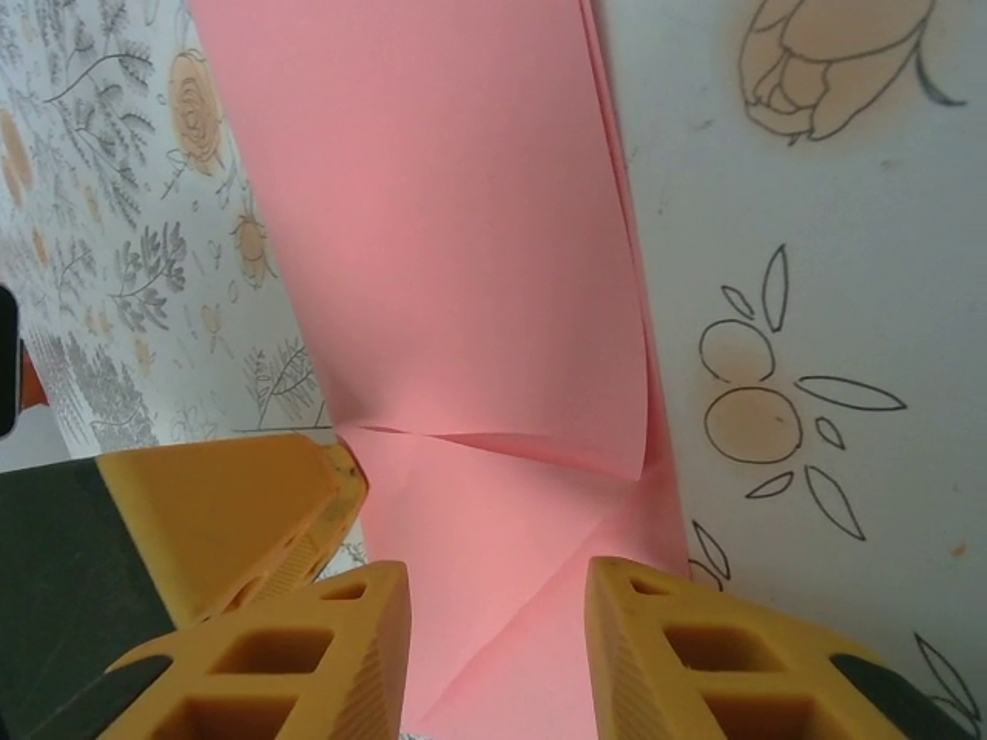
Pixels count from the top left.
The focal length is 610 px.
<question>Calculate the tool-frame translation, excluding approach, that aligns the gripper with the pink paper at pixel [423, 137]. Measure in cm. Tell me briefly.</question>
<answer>The gripper should go 1.3 centimeters left and 6.2 centimeters up.</answer>
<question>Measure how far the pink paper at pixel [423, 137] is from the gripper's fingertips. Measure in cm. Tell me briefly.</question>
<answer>Roughly 7.6 centimeters.</answer>
